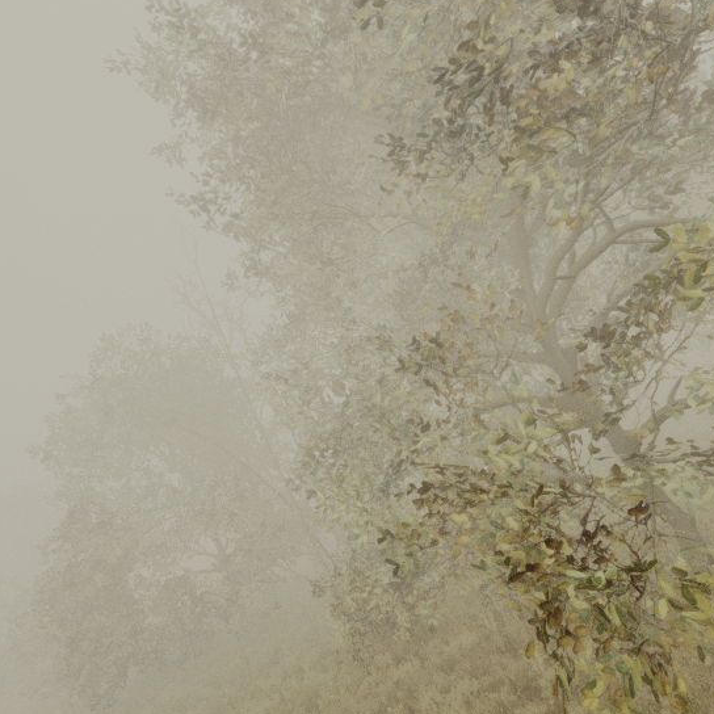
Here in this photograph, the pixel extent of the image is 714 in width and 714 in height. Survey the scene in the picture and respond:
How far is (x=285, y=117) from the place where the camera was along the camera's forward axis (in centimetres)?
835

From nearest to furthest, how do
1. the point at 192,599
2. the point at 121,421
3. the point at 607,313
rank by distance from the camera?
the point at 607,313 → the point at 192,599 → the point at 121,421

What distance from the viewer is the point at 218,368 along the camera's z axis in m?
17.5

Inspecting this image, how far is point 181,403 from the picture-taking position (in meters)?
15.3

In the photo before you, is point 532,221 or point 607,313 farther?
point 532,221

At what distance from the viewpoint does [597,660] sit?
3250 millimetres

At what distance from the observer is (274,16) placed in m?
6.75

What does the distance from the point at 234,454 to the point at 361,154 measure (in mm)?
10473

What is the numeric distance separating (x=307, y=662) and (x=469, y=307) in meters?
9.67

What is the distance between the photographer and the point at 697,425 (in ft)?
46.4

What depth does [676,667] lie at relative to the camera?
3.21 m

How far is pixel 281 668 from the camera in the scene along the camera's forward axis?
11243 millimetres

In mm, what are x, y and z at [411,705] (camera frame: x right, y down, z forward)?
(1000, 6419, 7683)

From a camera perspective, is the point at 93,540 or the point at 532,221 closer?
the point at 532,221

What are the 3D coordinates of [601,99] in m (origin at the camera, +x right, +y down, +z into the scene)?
(2.45, -2.58, 4.25)

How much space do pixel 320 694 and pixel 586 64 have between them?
1146 centimetres

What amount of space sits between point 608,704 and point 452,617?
11.9 ft

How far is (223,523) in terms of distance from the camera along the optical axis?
15.9 metres

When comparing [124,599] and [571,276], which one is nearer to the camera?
[571,276]

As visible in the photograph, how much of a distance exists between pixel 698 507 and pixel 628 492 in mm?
1324

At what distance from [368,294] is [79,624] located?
1556 centimetres

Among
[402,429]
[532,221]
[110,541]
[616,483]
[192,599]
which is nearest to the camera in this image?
[616,483]
